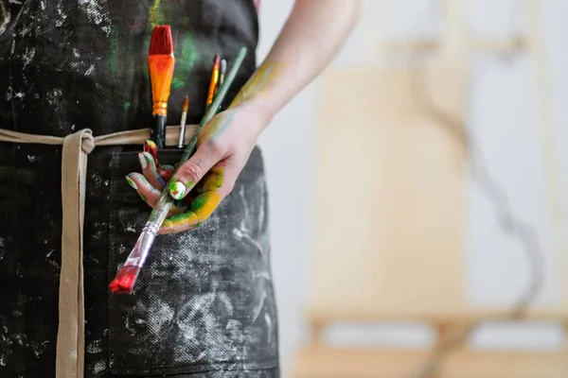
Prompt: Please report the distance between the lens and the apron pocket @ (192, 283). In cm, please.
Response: I'd say 136.5 centimeters.

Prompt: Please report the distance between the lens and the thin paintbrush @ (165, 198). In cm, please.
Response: I'd say 122.9 centimeters.

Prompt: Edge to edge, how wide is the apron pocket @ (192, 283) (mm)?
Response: Somewhere near 192 millimeters.

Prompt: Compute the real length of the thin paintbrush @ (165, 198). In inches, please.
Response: Estimated 11.1 inches.

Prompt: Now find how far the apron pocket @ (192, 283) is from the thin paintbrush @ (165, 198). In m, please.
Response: Roughly 0.171 meters.

